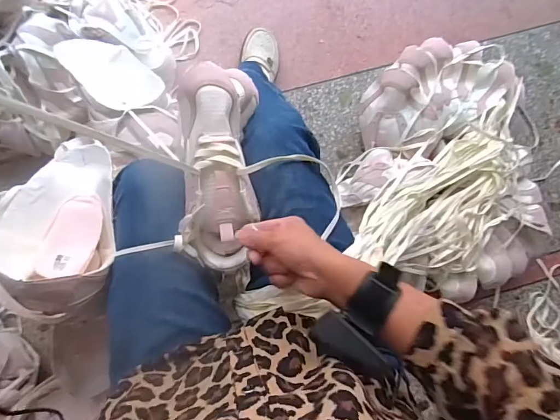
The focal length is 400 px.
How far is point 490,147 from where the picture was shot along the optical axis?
87.3 cm

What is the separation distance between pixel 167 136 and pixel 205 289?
0.305 metres

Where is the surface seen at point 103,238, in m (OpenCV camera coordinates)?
(-0.247, 0.040, 0.552)

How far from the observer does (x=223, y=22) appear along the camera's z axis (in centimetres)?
99.0

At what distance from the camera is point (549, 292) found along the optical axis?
109.1 centimetres

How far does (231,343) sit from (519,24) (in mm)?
1214

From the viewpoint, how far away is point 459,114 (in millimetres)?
891

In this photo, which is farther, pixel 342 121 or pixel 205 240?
pixel 342 121

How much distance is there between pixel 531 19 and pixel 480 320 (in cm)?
116.4

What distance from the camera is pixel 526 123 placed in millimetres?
1126

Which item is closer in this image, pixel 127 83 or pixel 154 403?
pixel 154 403

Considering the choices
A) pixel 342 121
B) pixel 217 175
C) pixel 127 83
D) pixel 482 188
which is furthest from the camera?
pixel 342 121

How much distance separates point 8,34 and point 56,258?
1.900ft

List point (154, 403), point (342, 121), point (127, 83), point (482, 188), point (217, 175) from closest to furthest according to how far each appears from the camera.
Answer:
point (154, 403), point (217, 175), point (127, 83), point (482, 188), point (342, 121)

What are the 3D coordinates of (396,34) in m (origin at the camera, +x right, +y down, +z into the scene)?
(0.299, -0.453, 1.054)

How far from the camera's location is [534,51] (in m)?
1.161

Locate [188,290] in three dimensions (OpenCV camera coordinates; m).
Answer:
(-0.111, 0.098, 0.486)

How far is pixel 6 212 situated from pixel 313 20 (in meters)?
0.839

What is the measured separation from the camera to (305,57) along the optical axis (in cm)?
101.6

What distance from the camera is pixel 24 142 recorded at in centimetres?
84.6

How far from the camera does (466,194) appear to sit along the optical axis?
2.831 feet

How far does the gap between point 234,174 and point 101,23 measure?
0.617 meters

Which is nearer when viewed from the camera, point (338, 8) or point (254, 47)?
point (254, 47)
